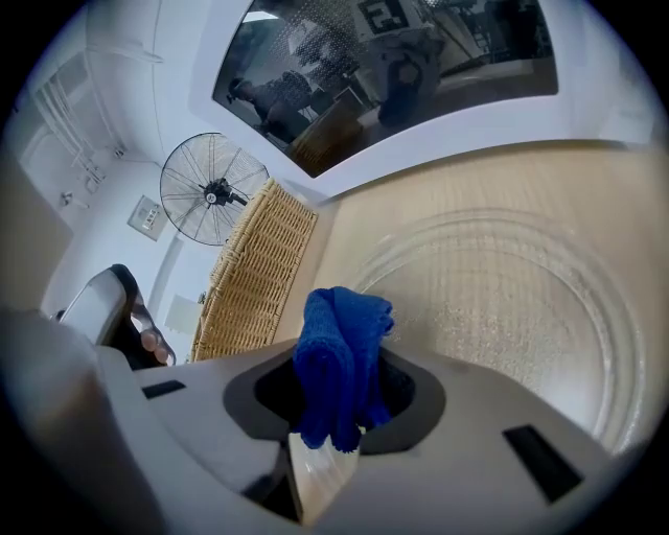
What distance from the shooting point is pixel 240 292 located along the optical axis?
0.178 m

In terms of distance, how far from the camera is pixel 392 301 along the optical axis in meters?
0.114

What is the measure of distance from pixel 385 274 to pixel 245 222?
7.20 inches

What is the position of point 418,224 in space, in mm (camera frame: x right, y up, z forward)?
(72, 34, 126)

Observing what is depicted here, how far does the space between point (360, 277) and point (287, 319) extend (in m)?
0.122

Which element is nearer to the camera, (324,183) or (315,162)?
(315,162)

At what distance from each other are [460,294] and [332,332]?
0.083 metres

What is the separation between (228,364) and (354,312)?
0.077m

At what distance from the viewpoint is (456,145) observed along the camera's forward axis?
9.9cm

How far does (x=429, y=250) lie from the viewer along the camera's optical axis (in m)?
0.111

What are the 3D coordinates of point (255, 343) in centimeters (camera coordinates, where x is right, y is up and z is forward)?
(-10.7, -10.7, 18.6)

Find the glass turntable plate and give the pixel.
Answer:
(523, 303)

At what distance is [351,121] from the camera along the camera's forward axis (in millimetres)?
117

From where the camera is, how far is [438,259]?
10.3 cm

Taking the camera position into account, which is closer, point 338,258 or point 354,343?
point 354,343

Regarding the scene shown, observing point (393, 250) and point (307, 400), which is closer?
point (307, 400)

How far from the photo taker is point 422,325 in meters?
0.092

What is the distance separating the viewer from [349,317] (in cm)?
9.7

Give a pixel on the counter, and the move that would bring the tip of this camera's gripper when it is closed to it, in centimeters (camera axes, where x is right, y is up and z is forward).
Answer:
[418, 209], offset (8.5, 10.4, 2.8)
